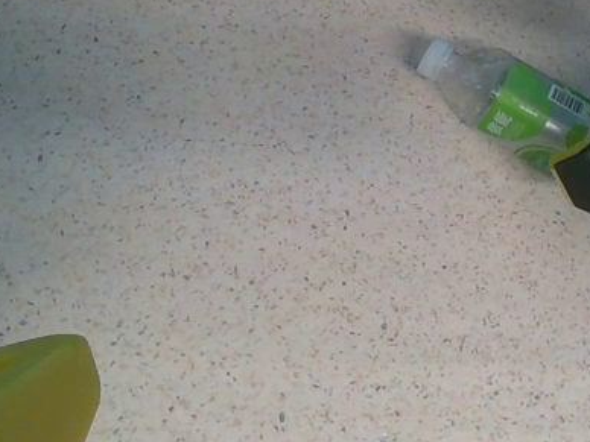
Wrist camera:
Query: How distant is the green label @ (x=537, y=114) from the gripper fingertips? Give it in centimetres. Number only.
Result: 37
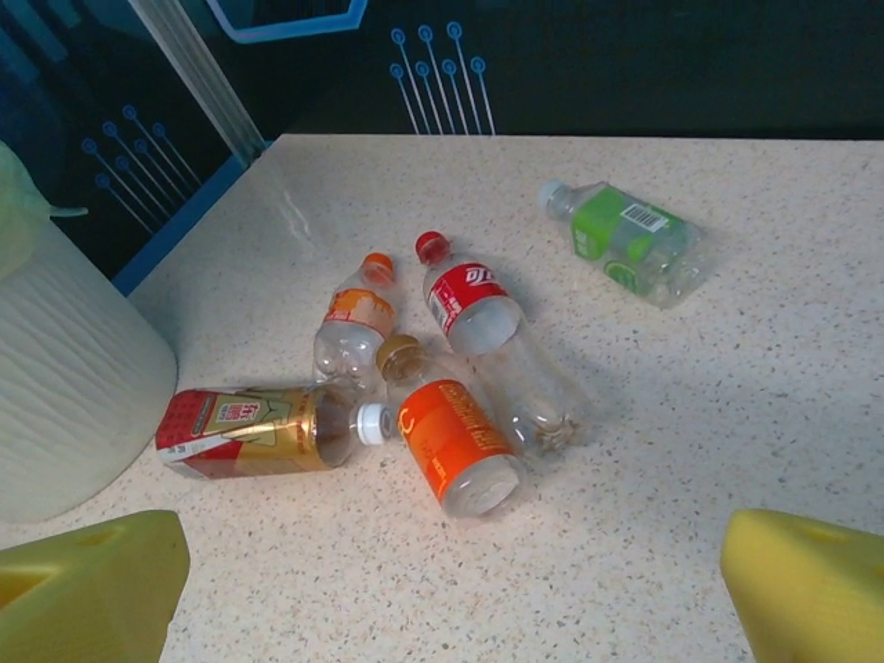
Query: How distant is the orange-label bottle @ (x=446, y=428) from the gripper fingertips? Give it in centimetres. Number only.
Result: 26
